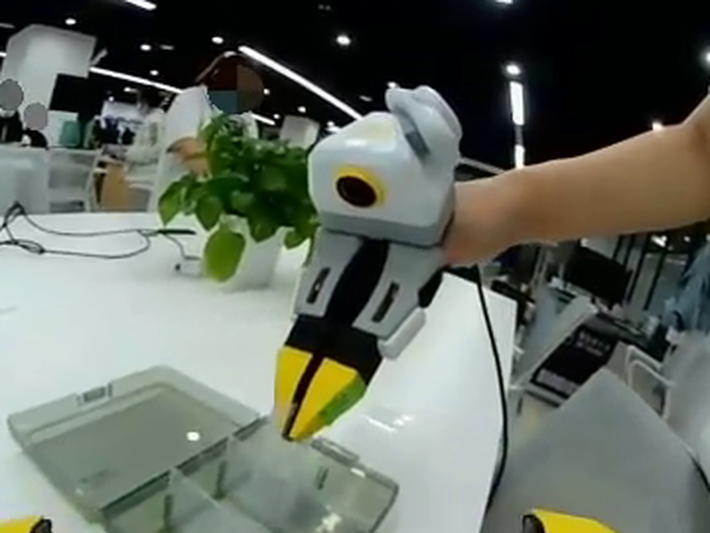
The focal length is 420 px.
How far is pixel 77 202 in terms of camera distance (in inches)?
100.04

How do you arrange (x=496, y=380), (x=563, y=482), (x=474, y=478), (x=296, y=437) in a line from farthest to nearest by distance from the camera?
1. (x=496, y=380)
2. (x=474, y=478)
3. (x=563, y=482)
4. (x=296, y=437)

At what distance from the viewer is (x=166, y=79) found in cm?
463.6

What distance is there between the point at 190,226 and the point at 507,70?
409.0 centimetres

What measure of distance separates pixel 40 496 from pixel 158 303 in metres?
0.400

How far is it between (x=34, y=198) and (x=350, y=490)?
3.957ft

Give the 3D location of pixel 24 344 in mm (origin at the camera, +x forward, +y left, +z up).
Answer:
(329, 343, -68)

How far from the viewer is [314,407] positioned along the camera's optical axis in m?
0.203

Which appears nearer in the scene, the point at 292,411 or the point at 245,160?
the point at 292,411

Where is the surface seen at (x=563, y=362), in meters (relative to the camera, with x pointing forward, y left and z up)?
(2.660, -1.513, -0.606)

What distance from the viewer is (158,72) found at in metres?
4.580

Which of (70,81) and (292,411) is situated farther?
(70,81)

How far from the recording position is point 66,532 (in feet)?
0.533

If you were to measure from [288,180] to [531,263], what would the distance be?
3907 millimetres

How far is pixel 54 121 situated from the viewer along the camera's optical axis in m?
2.889

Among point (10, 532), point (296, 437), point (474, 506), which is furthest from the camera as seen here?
point (474, 506)

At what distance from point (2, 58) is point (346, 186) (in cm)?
577.6

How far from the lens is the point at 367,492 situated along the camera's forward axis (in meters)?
0.256

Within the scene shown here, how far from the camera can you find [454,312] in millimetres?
1110

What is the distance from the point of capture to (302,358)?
0.221m

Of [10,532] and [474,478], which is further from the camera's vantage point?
[474,478]

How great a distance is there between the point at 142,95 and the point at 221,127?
4930 millimetres

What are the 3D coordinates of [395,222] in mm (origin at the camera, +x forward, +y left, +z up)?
(227, -22, 25)
